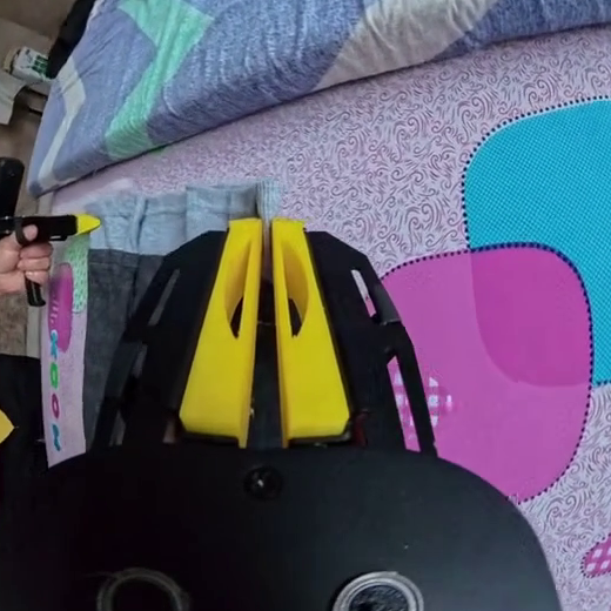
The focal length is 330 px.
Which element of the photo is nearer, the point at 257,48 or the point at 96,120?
the point at 257,48

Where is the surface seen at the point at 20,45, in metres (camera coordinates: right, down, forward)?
(-2.318, -1.989, 1.466)

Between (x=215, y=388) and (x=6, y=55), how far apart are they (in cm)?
325.8

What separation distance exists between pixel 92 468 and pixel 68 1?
10.029 feet

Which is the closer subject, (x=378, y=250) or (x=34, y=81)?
(x=378, y=250)

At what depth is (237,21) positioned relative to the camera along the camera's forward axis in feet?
0.545

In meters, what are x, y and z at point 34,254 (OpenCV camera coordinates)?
(-0.313, -0.043, 0.304)

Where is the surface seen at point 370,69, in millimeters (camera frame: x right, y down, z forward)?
(42, -131, 158)

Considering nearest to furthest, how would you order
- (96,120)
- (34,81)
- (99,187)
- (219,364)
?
(219,364)
(96,120)
(99,187)
(34,81)

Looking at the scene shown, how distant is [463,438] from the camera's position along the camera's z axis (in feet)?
0.513

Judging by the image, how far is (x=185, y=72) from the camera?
0.193 metres

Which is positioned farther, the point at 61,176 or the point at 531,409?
the point at 61,176

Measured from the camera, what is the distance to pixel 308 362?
0.251ft

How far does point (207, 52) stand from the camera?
18.1 cm

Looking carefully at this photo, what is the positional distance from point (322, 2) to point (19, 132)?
9.789 ft

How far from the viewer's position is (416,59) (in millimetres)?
147

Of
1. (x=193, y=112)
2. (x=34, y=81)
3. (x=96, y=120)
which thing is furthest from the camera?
(x=34, y=81)

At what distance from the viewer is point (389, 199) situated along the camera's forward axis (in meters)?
0.173

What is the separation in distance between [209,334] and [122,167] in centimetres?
34.6

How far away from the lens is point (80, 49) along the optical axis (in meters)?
0.335

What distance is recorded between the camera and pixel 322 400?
0.071 m

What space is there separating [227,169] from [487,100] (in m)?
0.187

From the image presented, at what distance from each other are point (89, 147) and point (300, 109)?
0.800 feet
